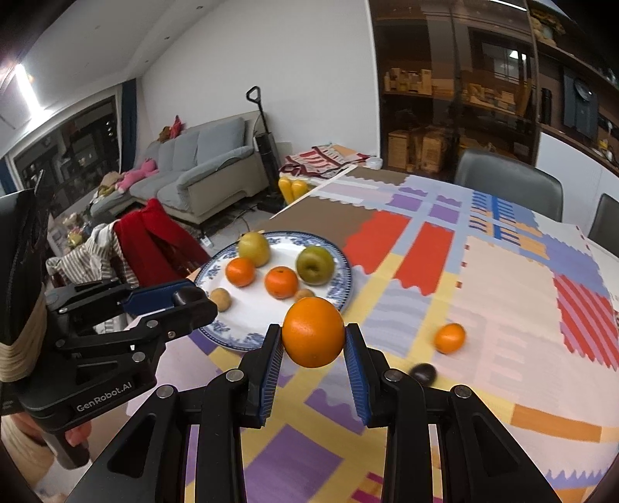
Camera distance of the grey sofa @ (201, 170)? Use cm. 151.9 cm
Camera distance of the red garment @ (154, 240)? Use cm. 45.7 cm
Camera distance of the upright vacuum @ (265, 135)? Use cm. 166.1 cm
Camera distance of the large orange @ (313, 331)? Use cm. 10.0 cm
Camera distance of the blue-rimmed plate @ (344, 266)? Use cm. 31.1 cm
Camera distance of the spot at (212, 77)? Use cm. 175.7 cm
